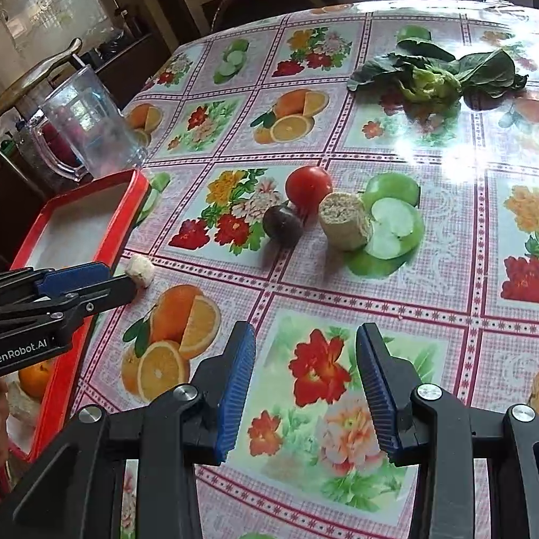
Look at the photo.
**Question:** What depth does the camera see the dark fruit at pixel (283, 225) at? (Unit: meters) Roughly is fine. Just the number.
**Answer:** 0.21

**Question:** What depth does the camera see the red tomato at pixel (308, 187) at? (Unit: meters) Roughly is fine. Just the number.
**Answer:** 0.21

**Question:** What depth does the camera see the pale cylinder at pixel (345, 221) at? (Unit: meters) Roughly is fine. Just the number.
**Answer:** 0.18

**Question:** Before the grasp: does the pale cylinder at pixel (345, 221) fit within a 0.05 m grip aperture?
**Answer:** Yep.

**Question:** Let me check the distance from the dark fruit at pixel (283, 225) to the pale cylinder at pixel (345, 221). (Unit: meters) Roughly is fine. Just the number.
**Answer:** 0.05

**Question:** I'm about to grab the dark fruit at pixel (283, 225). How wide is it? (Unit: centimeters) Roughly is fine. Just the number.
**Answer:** 3

